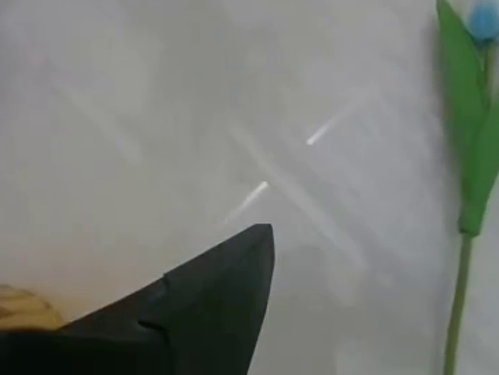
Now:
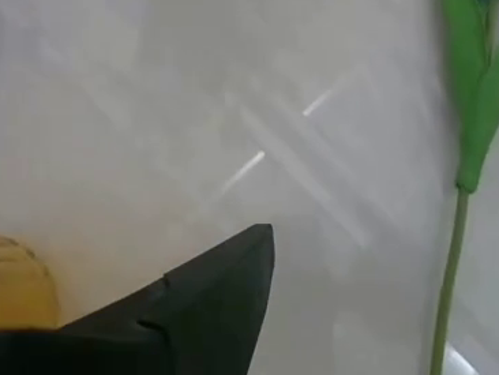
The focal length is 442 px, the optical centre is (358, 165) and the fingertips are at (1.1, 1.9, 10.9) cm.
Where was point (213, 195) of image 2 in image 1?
[218, 225]
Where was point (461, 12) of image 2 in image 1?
[460, 61]
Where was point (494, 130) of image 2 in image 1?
[494, 177]
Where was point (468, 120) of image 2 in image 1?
[469, 167]
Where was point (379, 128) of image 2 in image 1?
[381, 167]
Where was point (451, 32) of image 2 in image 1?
[451, 79]
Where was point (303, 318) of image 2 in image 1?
[307, 346]
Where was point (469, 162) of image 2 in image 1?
[472, 209]
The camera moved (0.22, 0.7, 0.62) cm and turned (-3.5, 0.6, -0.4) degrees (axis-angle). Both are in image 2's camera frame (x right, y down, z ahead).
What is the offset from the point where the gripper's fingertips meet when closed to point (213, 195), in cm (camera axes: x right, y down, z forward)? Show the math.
Same point in image 1: (218, 225)
Lens distortion: small
Corrected for the turn = (218, 225) rotated by (3.5, -0.6, 0.4) degrees = (213, 197)
Parallax in y = 197 - 195 = 2 px, too small to triangulate
Estimated depth ~ 17.7 cm
Right of the camera = (x - centre x) * depth / focal length = (213 - 358) * 17.7 / 442 = -5.8 cm
Down from the camera = (y - centre y) * depth / focal length = (195 - 165) * 17.7 / 442 = 1.2 cm
Offset = (right, down, depth) - fingertips = (-5.8, 1.2, 17.7) - (1.1, 1.9, 10.9) = (-6.9, -0.7, 6.8) cm
Between the fingers? no
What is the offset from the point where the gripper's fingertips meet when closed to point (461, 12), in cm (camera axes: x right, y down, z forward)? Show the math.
Same point in image 1: (460, 61)
Lens distortion: small
Corrected for the turn = (460, 61) rotated by (3.5, -0.6, 0.4) degrees = (458, 33)
Parallax in y = 33 - 12 = 21 px
Pixels from centre = 33 - 165 = -132 px
Depth = (focal length * move down - pixels from centre * move ahead) / parallax = (442 * 0.7 - (-132) * 0.62) / 21 = (309.4 - (-81.84)) / 21 = 391.24 / 21 = 18.6 cm
Right of the camera = (x - centre x) * depth / focal length = (461 - 358) * 18.6 / 442 = 4.3 cm
Down from the camera = (y - centre y) * depth / focal length = (12 - 165) * 18.6 / 442 = -6.4 cm
Offset = (right, down, depth) - fingertips = (4.3, -6.4, 18.6) - (1.1, 1.9, 10.9) = (3.2, -8.3, 7.7) cm
Between the fingers? no
